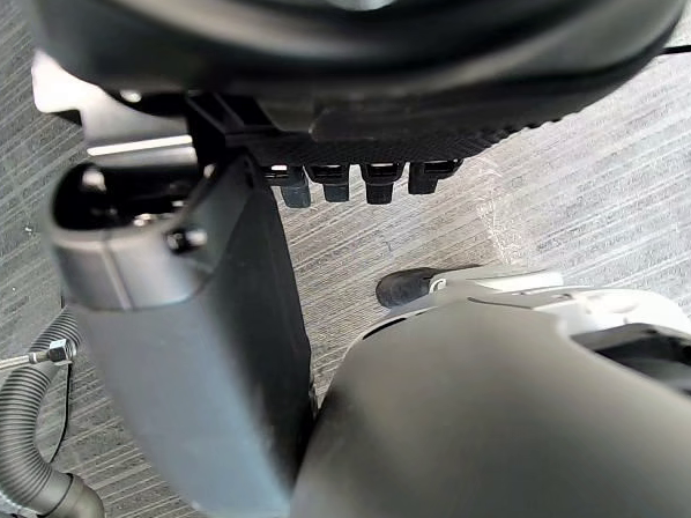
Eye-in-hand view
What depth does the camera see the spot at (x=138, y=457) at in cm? 75.8
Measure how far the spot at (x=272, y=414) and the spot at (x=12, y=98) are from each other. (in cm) 109.3
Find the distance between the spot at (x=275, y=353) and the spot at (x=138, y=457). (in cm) 91.5
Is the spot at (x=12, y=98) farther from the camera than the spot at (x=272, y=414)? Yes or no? yes
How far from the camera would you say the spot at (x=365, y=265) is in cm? 65.7
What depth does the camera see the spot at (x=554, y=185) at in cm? 59.3
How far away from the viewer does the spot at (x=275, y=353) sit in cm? 6.9
